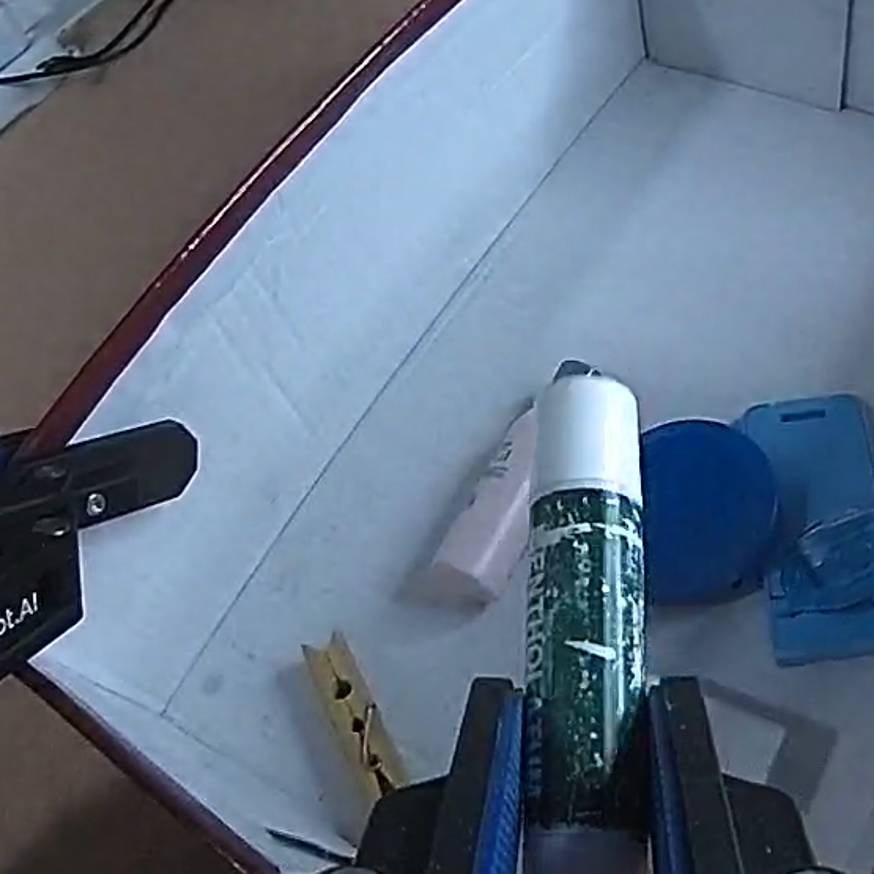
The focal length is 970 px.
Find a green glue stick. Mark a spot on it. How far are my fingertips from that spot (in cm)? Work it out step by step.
Where the fingertips would meet: pixel (590, 723), depth ≈ 12.9 cm
Green glue stick: pixel (581, 553), depth ≈ 12.7 cm
Forward = object depth − fingertip depth = 12.7 − 12.9 = -0.2 cm
Right of the fingertips ≈ -0.1 cm
Down from the fingertips ≈ -2.4 cm
Distance = √(forward² + right² + down²) = √((-0.2)² + (-0.1)² + (-2.4)²) = 2.4 cm
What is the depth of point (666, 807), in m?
0.095
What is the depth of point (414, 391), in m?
0.301
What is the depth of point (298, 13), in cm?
43.5
